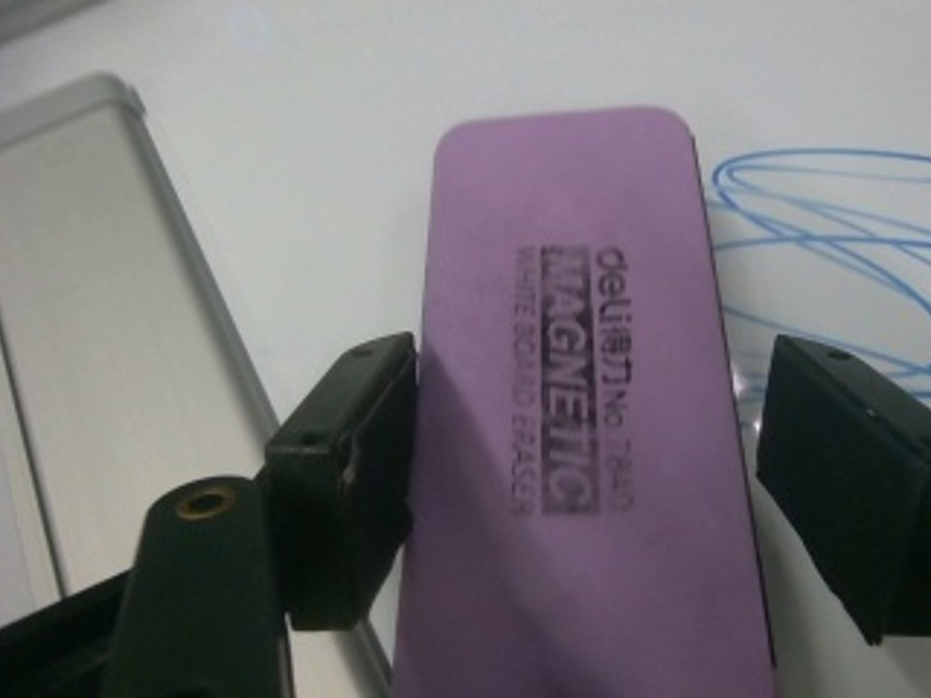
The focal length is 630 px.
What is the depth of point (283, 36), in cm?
19.2
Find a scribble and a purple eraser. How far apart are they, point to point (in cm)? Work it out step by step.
Scribble: at (882, 254), depth: about 13.7 cm
Purple eraser: at (583, 580), depth: about 7.7 cm
Difference in the image plane: about 8.5 cm
Depth difference = 13.7 - 7.7 = 6.0 cm
Straight-line distance = sqrt(difference in the image plane^2 + depth difference^2) = sqrt(8.5^2 + 6.0^2) = 10.4 cm
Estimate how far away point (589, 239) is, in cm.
9.3
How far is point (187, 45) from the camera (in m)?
0.196
